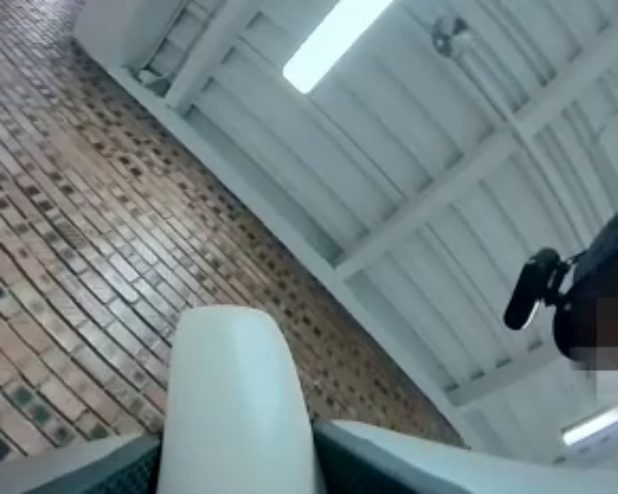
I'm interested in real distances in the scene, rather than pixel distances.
how far pixel column 425, row 235 from pixel column 467, row 422
Reply in plain English. Answer: About 1.54 m, straight-line.
Depth to pixel column 425, row 235, please. Reply in plain English. Answer: It's about 1.99 m away.
Of pixel column 435, row 348 and pixel column 346, row 394, which lies nearer to the camera? Reply in plain English. Answer: Going with pixel column 346, row 394.
Say the depth of pixel column 467, row 422. Reply in plain English. Answer: The camera is 2.27 m from pixel column 467, row 422.
What's the depth of pixel column 11, row 86 in this frame? Reply in plain English. Answer: It's roughly 0.92 m from the lens.
ok so pixel column 94, row 416 and pixel column 37, row 135, which one is further away from the camera in this shot
Reply in plain English. Answer: I'd go with pixel column 37, row 135.
What is the Euclidean distance between pixel column 435, row 348 and pixel column 94, row 416? Reply in plain English. Answer: Approximately 2.21 m.
